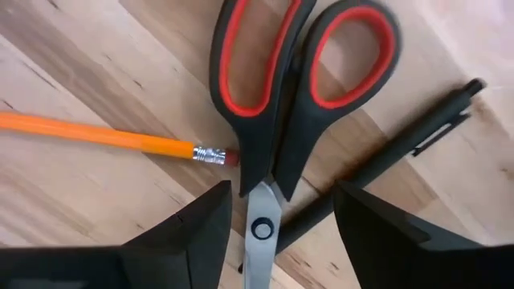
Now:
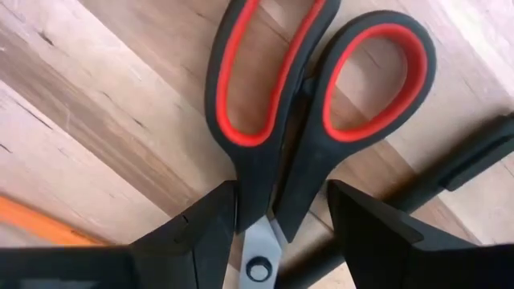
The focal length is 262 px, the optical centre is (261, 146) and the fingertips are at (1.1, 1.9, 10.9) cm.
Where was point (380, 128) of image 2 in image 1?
[357, 97]
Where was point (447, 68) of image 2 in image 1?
[411, 46]
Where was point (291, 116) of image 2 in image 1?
[283, 88]
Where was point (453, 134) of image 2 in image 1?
[416, 104]
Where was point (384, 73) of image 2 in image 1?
[359, 50]
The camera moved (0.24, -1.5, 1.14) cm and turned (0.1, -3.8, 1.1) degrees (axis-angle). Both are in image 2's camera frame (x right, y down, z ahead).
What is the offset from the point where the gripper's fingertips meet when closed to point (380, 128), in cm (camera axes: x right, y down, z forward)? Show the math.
In image 1: (357, 97)
Lens distortion: small
With the camera's turn undone = (357, 97) rotated by (-0.1, 3.8, -1.1) degrees = (376, 94)
Shift in y = 94 − 128 = -34 px
Pixels from centre = 94 − 146 = -52 px
Depth = (focal length × move down − pixels from centre × move ahead) ÷ shift = (262 × (-1.5) − (-52) × 1.14) ÷ (-34) = (-393 − (-59.28)) ÷ (-34) = -333.72 ÷ (-34) = 9.8 cm
Right of the camera = (x − centre x) × depth ÷ focal length = (380 − 261) × 9.8 ÷ 262 = 4.5 cm
Down from the camera = (y − centre y) × depth ÷ focal length = (128 − 146) × 9.8 ÷ 262 = -0.7 cm
From the fingertips = (right, down, depth) − fingertips = (4.5, -0.7, 9.8) − (1.1, 1.9, 10.9) = (3.4, -2.6, -1.1) cm
Would closing now pinch that exact spot? no
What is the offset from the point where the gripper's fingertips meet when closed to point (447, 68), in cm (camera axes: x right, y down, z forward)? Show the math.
In image 1: (411, 46)
Lens distortion: small
With the camera's turn undone = (411, 46) rotated by (-0.1, 3.8, -1.1) degrees = (433, 39)
Shift in y = 39 − 68 = -29 px
Pixels from centre = 39 − 146 = -107 px
Depth = (focal length × move down − pixels from centre × move ahead) ÷ shift = (262 × (-1.5) − (-107) × 1.14) ÷ (-29) = (-393 − (-121.98)) ÷ (-29) = -271.02 ÷ (-29) = 9.3 cm
Right of the camera = (x − centre x) × depth ÷ focal length = (447 − 261) × 9.3 ÷ 262 = 6.6 cm
Down from the camera = (y − centre y) × depth ÷ focal length = (68 − 146) × 9.3 ÷ 262 = -2.8 cm
From the fingertips = (right, down, depth) − fingertips = (6.6, -2.8, 9.3) − (1.1, 1.9, 10.9) = (5.5, -4.7, -1.6) cm
Would closing now pinch that exact spot? no
